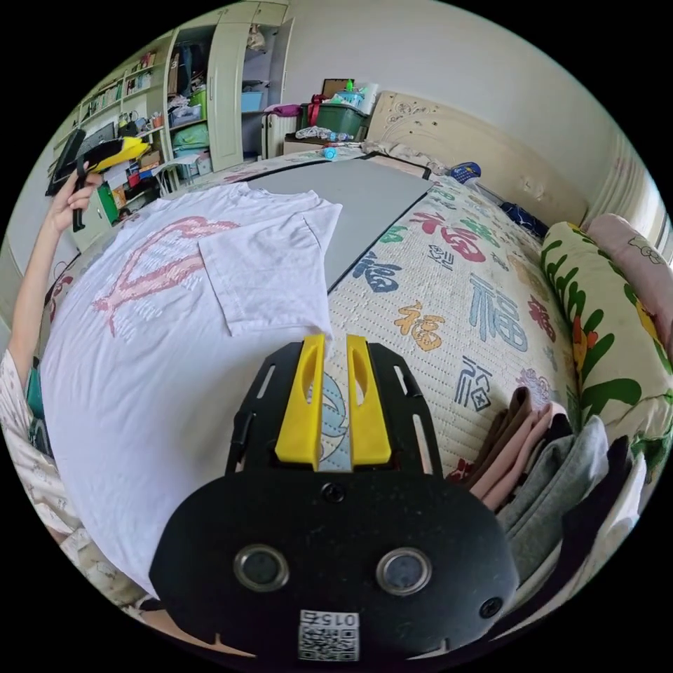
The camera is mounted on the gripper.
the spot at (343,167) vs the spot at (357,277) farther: the spot at (343,167)
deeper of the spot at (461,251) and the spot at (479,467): the spot at (461,251)
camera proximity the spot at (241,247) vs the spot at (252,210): the spot at (241,247)
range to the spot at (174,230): 14.0 inches
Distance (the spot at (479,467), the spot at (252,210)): 26.9 inches
